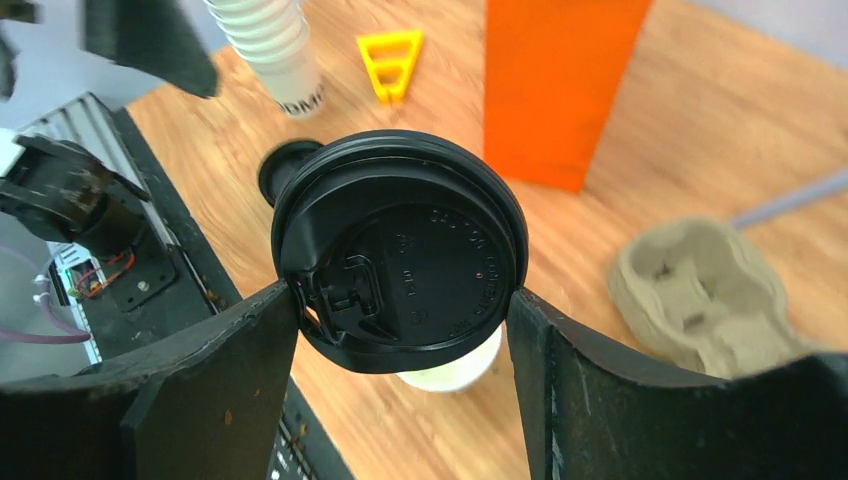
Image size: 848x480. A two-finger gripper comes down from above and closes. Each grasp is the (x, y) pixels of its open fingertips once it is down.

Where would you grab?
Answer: [[360, 74], [424, 66]]

